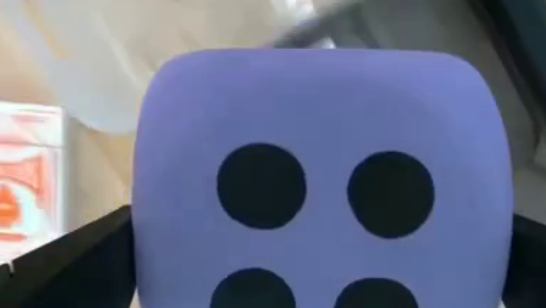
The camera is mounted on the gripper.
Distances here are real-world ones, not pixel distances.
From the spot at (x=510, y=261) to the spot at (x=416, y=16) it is 188 mm.
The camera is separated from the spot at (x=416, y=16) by 253 mm.
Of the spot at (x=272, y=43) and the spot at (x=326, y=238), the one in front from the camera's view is the spot at (x=326, y=238).
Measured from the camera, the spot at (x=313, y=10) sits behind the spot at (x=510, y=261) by 159 mm.
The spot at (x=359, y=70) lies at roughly 86 mm from the camera.
